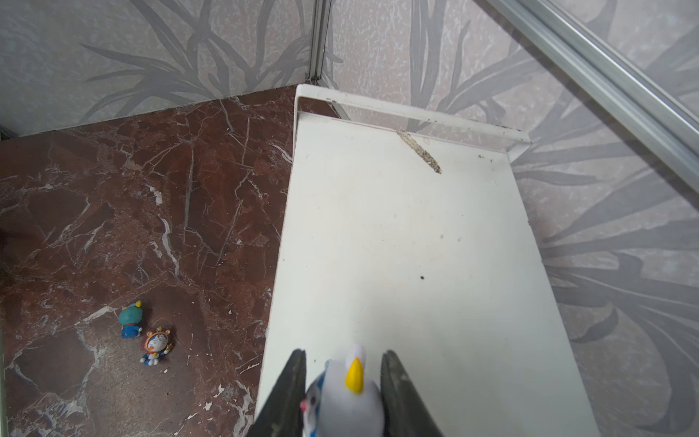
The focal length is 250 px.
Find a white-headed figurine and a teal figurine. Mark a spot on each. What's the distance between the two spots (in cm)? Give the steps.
White-headed figurine: pixel (340, 405), depth ≈ 7.4 cm
Teal figurine: pixel (132, 314), depth ≈ 38.4 cm
Difference in the image plane ≈ 33.6 cm
Depth difference = 38.4 − 7.4 = 31.0 cm
Straight-line distance = √(difference in the image plane² + depth difference²) = √(33.6² + 31.0²) = 45.7 cm
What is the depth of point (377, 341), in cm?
14.1
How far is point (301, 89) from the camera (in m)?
0.184
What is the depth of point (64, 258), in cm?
41.8
